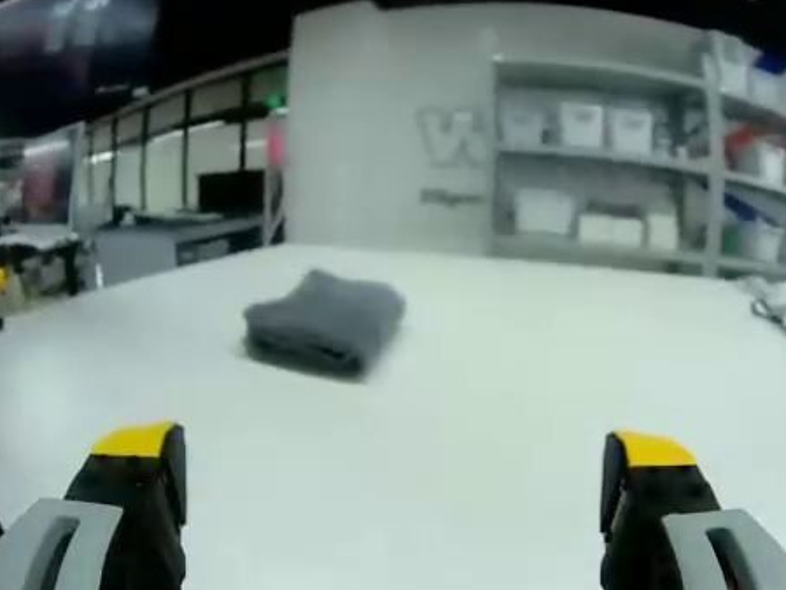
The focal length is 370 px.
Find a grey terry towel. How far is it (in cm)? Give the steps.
Position in the image: (335, 323)
Edges: (248, 306), (390, 336)
Apparent size = sqrt((390 - 248)**2 + (336 - 306)**2) = 145 px
True size ~ 17.4 cm
Distance from the camera = focal length * true size / apparent size = 370 * 17.4 / 145 = 44.4 cm
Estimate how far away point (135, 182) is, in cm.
427.1
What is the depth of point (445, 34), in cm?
251.2
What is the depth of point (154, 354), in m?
0.397
